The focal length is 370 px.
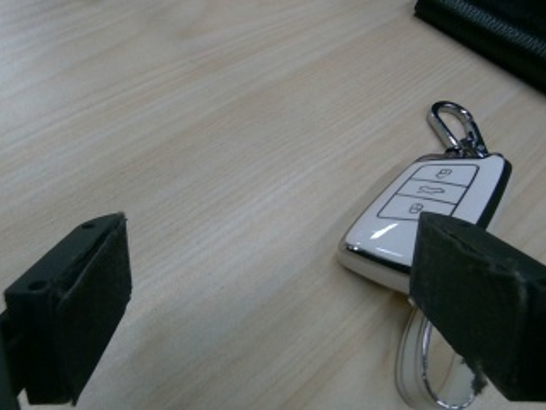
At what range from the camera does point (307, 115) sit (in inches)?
6.91

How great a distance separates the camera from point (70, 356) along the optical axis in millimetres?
63

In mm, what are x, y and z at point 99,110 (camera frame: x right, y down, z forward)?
(-77, -42, 158)

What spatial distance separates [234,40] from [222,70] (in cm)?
2.5

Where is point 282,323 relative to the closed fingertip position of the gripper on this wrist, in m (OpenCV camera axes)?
(0.003, 0.033, 0.012)

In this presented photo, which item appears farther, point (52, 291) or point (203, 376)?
point (203, 376)

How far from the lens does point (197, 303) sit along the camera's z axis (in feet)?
0.409

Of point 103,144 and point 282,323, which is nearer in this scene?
point 282,323

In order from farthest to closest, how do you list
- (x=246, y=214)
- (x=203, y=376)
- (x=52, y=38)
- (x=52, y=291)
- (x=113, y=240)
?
(x=52, y=38), (x=246, y=214), (x=203, y=376), (x=113, y=240), (x=52, y=291)

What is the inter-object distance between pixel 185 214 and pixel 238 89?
0.071m

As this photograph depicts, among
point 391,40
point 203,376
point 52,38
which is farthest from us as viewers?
point 391,40

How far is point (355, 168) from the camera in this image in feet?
0.540

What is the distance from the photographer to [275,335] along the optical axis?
4.88 inches

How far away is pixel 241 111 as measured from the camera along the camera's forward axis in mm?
170

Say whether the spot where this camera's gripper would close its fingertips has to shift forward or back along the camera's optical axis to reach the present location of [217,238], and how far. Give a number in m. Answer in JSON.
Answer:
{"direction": "forward", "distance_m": 0.024}

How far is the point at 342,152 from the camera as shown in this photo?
0.550ft

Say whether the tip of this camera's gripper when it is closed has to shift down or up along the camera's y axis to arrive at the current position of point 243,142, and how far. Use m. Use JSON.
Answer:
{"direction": "up", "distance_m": 0.035}

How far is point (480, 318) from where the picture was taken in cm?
7.4

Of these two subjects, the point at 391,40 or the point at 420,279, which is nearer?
the point at 420,279

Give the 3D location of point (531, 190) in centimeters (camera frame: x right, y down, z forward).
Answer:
(11.5, -0.6, 17.4)

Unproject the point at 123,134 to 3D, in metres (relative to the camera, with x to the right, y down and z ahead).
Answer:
(-0.064, -0.030, 0.153)

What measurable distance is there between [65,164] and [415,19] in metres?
0.212

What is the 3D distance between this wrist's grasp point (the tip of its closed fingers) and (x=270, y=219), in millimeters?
31

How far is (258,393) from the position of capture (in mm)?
115

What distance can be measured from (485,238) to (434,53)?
0.167 m

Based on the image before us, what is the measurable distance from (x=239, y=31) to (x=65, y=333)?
18.0cm

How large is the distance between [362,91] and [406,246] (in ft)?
0.313
